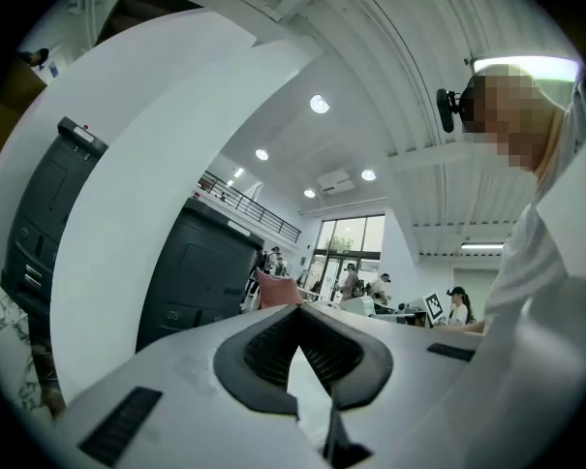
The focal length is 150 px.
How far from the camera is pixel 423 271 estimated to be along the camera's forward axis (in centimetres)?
337.8

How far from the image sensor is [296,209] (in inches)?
314.29

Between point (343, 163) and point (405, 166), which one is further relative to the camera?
point (343, 163)

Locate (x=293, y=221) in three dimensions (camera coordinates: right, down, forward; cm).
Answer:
(0.0, -70.1, 778.0)

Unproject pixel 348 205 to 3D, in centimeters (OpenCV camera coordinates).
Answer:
(244.1, -126.4, 617.0)

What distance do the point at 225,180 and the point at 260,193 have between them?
1639mm

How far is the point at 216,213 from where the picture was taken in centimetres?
53.5

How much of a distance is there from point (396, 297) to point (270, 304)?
13.994 ft

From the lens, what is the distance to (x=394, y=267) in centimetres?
405.0

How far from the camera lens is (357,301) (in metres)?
0.302

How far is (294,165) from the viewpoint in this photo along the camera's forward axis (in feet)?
18.063

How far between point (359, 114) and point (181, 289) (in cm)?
188.4

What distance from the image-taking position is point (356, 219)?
20.310ft

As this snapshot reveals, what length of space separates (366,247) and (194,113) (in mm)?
6032

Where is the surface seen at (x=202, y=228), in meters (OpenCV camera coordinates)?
(-0.375, -0.026, 0.554)

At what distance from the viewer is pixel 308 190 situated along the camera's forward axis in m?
6.663

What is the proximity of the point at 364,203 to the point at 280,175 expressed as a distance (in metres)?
3.830

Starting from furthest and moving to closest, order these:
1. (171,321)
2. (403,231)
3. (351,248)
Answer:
(351,248) → (403,231) → (171,321)

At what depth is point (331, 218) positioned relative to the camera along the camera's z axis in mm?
7176

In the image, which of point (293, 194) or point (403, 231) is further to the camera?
point (293, 194)

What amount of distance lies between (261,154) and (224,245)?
5594 millimetres

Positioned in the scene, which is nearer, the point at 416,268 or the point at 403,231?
the point at 403,231

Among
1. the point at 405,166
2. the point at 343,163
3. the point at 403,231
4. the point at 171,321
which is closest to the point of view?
the point at 171,321
